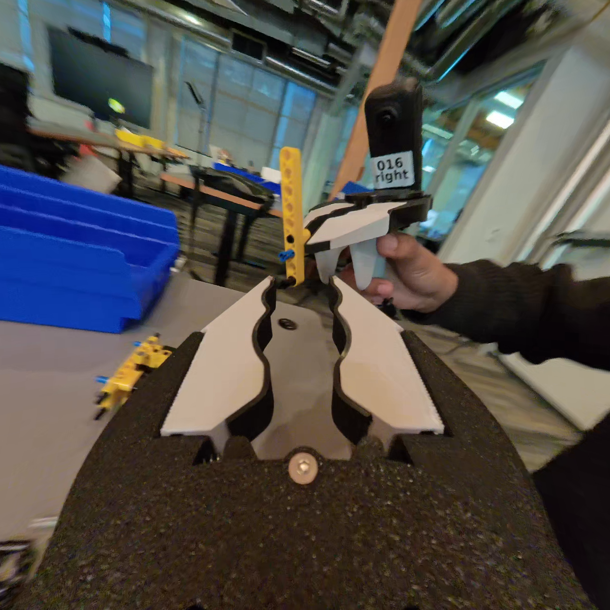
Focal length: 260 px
the surface at (249, 500)–the surface at (383, 83) distance: 2.89 m
farther of the surface at (342, 440) and the surface at (463, 97): The surface at (463, 97)
the surface at (342, 440) ↔ the surface at (299, 63) distance: 6.05 m
nearer the camera, the surface at (299, 63) or the surface at (249, 500): The surface at (249, 500)
the surface at (602, 419) depth from viewpoint: 0.27 m
